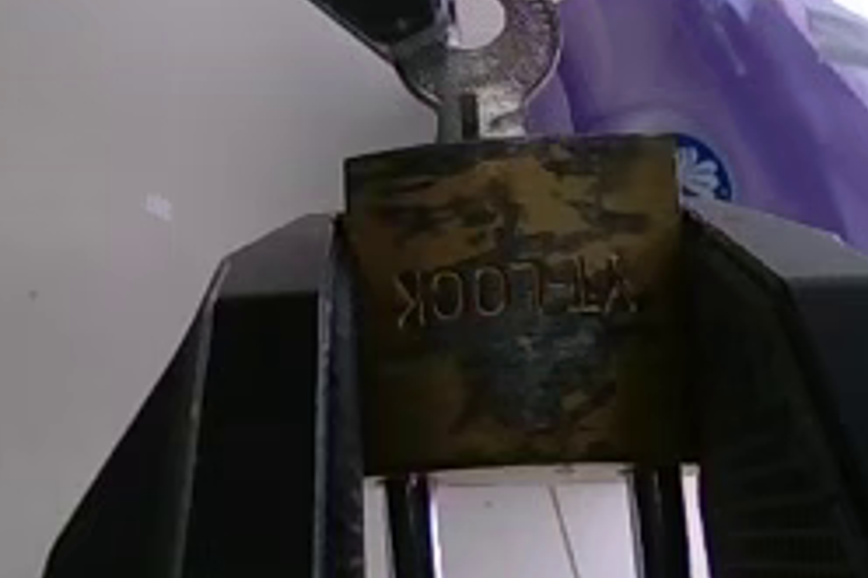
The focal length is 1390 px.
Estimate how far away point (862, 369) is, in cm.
7.0
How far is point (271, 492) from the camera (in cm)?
6.7
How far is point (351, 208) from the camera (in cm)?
9.9
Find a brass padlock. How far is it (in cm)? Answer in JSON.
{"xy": [519, 260], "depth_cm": 9.5}
